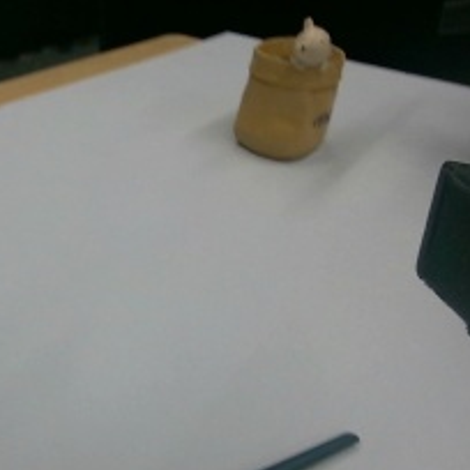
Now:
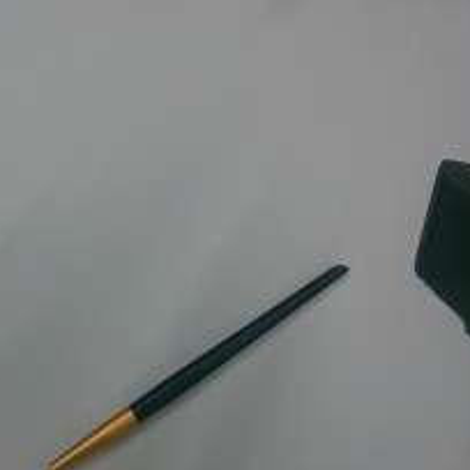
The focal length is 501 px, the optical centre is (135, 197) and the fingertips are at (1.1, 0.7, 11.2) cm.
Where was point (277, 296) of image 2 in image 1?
[291, 448]
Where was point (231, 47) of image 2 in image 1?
[255, 228]
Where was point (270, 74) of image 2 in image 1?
[290, 253]
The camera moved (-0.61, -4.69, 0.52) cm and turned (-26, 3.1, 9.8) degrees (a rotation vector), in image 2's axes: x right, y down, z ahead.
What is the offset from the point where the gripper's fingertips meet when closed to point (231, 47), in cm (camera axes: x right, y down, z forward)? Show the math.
In image 1: (255, 228)
Lens distortion: small
Without the rotation = (255, 228) rotated by (26, -3.1, -9.8) degrees = (219, -29)
Parallax in y = -29 − 47 = -76 px
Pixels from centre = -29 − 197 = -226 px
Depth = (focal length × move down − pixels from centre × move ahead) / parallax = (501 × (-4.69) − (-226) × 0.52) / (-76) = (-2349.69 − (-117.52)) / (-76) = -2232.17 / (-76) = 29.4 cm
Right of the camera = (x − centre x) × depth / focal length = (231 − 135) × 29.4 / 501 = 5.6 cm
Down from the camera = (y − centre y) × depth / focal length = (47 − 197) × 29.4 / 501 = -8.8 cm
From the fingertips = (right, down, depth) − fingertips = (5.6, -8.8, 29.4) − (1.1, 0.7, 11.2) = (4.5, -9.5, 18.2) cm
Between the fingers? no
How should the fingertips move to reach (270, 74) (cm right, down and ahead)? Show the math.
In image 1: (290, 253)
Lens distortion: small
Without the rotation = (290, 253) rotated by (26, -3.1, -9.8) degrees = (257, -7)
Parallax in y = -7 − 74 = -81 px
Pixels from centre = -7 − 197 = -204 px
Depth = (focal length × move down − pixels from centre × move ahead) / parallax = (501 × (-4.69) − (-204) × 0.52) / (-81) = (-2349.69 − (-106.08)) / (-81) = -2243.61 / (-81) = 27.7 cm
Right of the camera = (x − centre x) × depth / focal length = (270 − 135) × 27.7 / 501 = 7.5 cm
Down from the camera = (y − centre y) × depth / focal length = (74 − 197) × 27.7 / 501 = -6.8 cm
From the fingertips = (right, down, depth) − fingertips = (7.5, -6.8, 27.7) − (1.1, 0.7, 11.2) = (6.4, -7.5, 16.5) cm
Between the fingers? no
